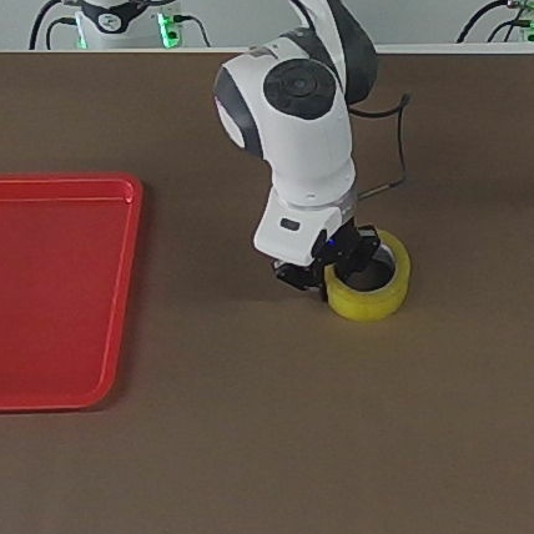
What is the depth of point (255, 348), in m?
0.941
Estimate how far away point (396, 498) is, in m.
0.842
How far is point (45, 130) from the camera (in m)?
1.137
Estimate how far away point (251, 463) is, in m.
0.860
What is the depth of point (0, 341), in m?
0.939
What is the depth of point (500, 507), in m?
0.839
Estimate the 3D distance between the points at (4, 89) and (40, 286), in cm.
37.4
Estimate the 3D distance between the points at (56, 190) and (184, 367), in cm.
32.5
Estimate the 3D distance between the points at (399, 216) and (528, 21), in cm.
58.5
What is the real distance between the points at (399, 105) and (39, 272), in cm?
57.2
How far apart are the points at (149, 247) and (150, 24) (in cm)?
48.6
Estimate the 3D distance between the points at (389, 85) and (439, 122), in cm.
10.8
